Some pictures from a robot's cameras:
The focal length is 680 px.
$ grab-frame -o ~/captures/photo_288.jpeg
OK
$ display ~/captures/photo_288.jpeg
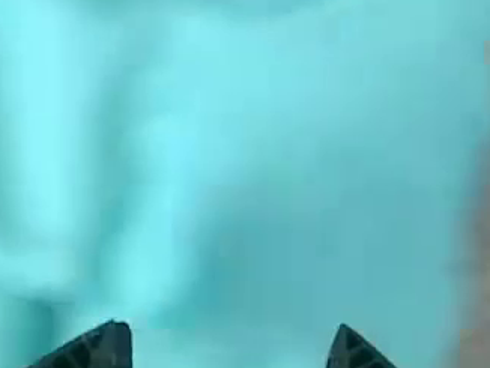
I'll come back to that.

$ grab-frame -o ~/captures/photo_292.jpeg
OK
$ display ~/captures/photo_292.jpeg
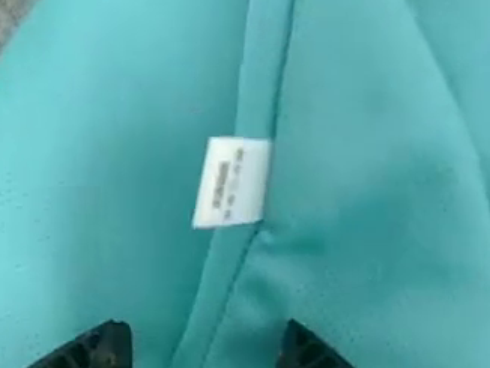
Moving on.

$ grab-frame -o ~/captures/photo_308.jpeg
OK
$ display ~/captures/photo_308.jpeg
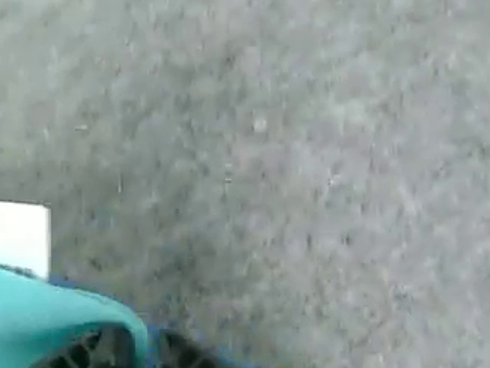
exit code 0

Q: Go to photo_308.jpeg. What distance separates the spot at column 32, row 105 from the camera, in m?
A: Roughly 0.267 m.
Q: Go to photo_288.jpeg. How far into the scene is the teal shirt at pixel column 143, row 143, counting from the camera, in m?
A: Roughly 0.184 m.
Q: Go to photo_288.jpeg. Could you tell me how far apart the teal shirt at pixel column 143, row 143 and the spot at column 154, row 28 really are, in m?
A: Roughly 0.031 m.
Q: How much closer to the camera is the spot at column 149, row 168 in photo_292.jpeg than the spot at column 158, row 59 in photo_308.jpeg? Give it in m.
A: 0.152 m.
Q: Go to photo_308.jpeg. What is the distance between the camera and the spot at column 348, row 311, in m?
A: Roughly 0.251 m.
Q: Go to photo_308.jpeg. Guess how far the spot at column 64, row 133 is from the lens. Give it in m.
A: Roughly 0.264 m.
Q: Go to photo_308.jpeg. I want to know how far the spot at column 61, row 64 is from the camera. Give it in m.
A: Roughly 0.279 m.
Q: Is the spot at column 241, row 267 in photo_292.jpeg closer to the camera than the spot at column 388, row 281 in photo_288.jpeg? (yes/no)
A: Yes.
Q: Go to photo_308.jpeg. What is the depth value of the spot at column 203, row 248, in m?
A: Roughly 0.251 m.
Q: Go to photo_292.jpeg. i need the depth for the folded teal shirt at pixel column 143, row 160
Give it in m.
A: Roughly 0.137 m.
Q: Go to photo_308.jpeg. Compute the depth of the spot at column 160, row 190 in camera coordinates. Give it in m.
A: Roughly 0.260 m.
